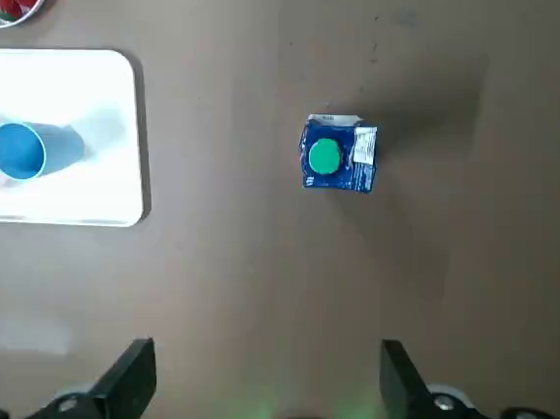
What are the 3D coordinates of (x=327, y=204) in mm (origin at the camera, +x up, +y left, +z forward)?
(8, -73, 588)

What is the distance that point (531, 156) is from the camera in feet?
1.770

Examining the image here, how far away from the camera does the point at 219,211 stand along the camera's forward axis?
1.993 ft

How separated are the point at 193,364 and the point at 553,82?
0.720 metres

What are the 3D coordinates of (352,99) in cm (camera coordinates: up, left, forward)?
(15.9, -10.5, 54.8)

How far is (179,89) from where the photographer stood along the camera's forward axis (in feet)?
1.869

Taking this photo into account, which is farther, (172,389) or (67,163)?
(172,389)

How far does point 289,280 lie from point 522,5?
51.3cm

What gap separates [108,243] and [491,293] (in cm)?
62.8

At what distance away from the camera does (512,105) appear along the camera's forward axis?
0.527m

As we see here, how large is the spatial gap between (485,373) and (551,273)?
199mm

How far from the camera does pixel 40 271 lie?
2.180ft

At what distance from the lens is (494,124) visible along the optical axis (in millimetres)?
536

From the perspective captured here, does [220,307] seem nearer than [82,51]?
No

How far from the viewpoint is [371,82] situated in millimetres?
540

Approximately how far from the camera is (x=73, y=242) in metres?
0.645

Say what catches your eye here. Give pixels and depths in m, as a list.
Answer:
- milk carton (338,153): 0.380 m

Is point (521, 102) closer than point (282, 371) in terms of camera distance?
Yes
